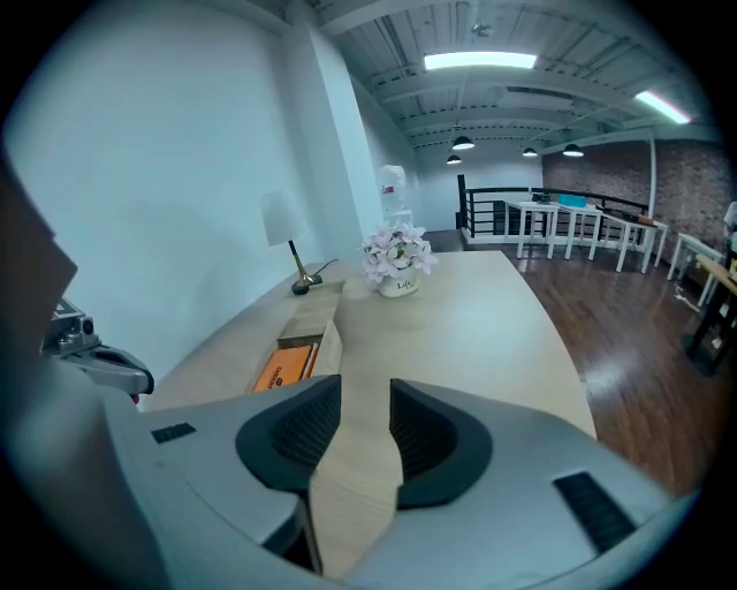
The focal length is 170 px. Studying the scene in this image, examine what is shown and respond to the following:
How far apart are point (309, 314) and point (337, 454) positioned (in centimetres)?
26.9

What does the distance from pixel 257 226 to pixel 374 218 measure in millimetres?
903

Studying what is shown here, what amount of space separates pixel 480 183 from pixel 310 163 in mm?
5185

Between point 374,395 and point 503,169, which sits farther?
point 503,169

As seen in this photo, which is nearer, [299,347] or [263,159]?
[299,347]

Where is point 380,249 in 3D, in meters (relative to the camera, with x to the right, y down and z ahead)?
(0.032, -0.104, 0.402)

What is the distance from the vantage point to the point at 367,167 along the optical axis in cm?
121.9

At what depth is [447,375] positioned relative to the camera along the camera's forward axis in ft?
0.825

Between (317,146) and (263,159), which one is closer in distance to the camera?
(263,159)

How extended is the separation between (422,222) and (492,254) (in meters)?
5.041

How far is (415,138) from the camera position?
408.4cm

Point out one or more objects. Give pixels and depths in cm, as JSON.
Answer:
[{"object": "container", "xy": [318, 318], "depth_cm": 34.6}, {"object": "pack", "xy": [286, 364], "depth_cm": 24.2}]

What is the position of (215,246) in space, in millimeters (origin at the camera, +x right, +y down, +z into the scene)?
(-593, -186, 545)

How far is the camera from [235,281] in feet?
2.067

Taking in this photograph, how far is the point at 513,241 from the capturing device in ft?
8.107

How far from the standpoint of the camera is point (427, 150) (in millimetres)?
4185

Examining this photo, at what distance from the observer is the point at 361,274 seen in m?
0.690

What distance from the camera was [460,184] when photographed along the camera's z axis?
3.132 m
